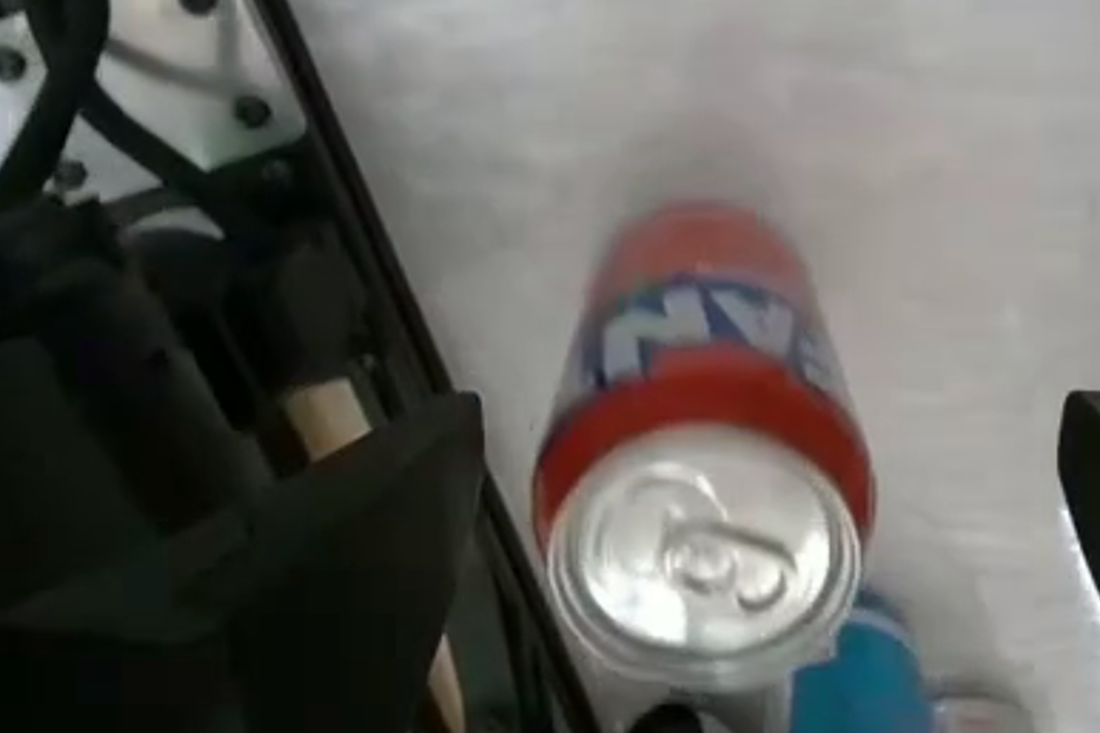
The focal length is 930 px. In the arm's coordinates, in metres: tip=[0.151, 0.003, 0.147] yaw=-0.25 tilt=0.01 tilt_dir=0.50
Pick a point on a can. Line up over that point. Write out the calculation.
Can: pixel (705, 472)
Where the gripper would land: (712, 147)
Error right in the picture ≈ -0.005 m
Error up in the picture ≈ -0.027 m
Picture right, in the arm's axes = (cos(yaw), sin(yaw)) = (cos(-0.25), sin(-0.25)) = (0.969, -0.247)
Picture up, in the arm's axes = (-sin(yaw), cos(yaw)) = (0.247, 0.969)
Move = error right × picture right + error up × picture up = -0.005 × (0.969, -0.247) + (-0.027) × (0.247, 0.969) = (-0.012, -0.025) m
Target = tip + move = (0.151, 0.003) + (-0.012, -0.025) = (0.139, -0.022) m
Distance to move = √((-0.012)² + (-0.025)²) = 0.028 m
Lined up to begin with (within 0.02 m)? 0.028 ≥ 0.02, so no
